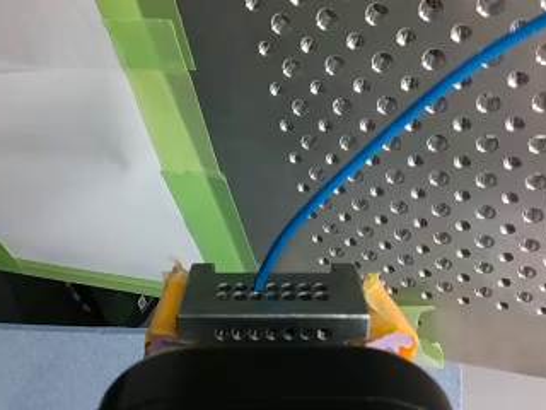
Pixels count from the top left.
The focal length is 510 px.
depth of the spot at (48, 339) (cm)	45.3
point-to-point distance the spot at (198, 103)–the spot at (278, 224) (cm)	8.8
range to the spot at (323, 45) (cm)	21.7
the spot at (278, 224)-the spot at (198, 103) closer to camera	spot at (198, 103)
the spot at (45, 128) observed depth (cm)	33.5
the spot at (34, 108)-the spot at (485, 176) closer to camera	spot at (485, 176)
